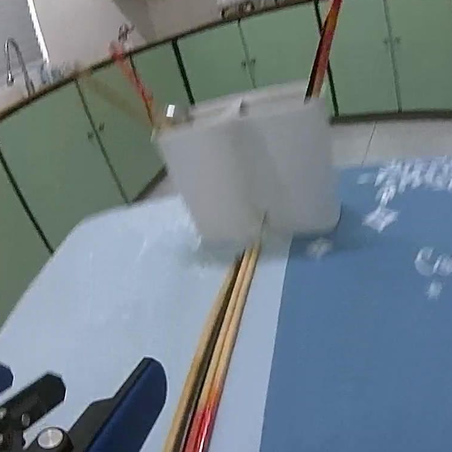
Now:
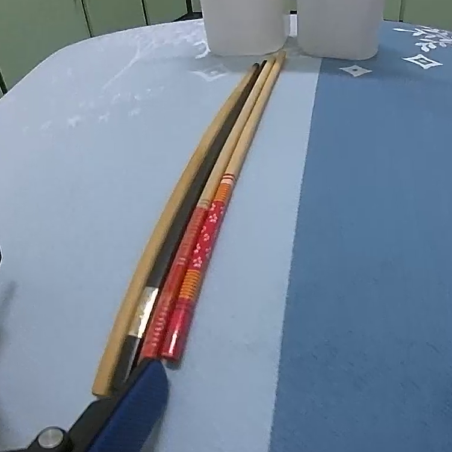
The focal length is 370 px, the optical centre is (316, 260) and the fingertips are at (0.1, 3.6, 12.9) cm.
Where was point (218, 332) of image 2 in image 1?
out of view
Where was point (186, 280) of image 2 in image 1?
out of view
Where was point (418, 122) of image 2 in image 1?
[366, 301]
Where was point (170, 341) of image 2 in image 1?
out of view
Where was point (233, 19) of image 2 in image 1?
[212, 216]
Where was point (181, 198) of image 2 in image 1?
[186, 403]
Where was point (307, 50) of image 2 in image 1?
[279, 229]
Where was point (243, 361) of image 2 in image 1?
out of view
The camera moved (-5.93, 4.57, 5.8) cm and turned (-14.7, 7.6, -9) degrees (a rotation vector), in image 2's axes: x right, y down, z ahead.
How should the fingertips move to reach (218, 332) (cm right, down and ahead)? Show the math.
Match in image 1: out of view, so can't triangulate
Depth: about 12.2 cm
Right of the camera: about -3.4 cm
Down from the camera: about 2.5 cm
From the fingertips = (right, down, depth) - fingertips = (-3.4, 2.5, 12.2) - (0.1, 3.6, 12.9) = (-3.5, -1.1, -0.7) cm
Would closing now pinch that exact spot? maybe
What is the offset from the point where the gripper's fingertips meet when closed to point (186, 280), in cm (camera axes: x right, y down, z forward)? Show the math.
Match in image 1: out of view, so can't triangulate
Depth: about 13.0 cm
Right of the camera: about -4.8 cm
Down from the camera: about 0.8 cm
From the fingertips = (right, down, depth) - fingertips = (-4.8, 0.8, 13.0) - (0.1, 3.6, 12.9) = (-4.9, -2.8, 0.1) cm
Would closing now pinch that exact spot? no
